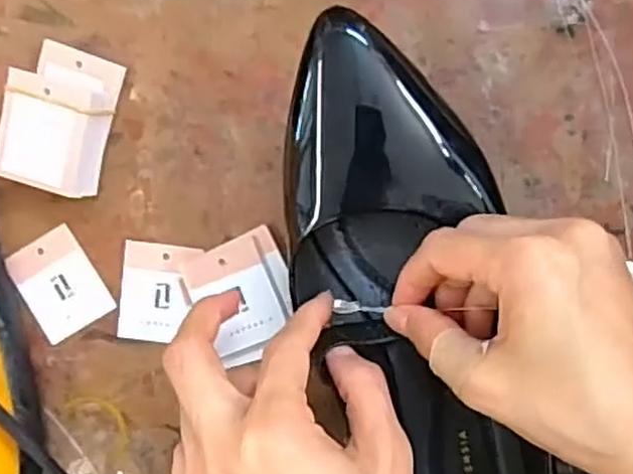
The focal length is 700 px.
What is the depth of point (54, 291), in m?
0.352
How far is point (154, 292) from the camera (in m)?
0.349
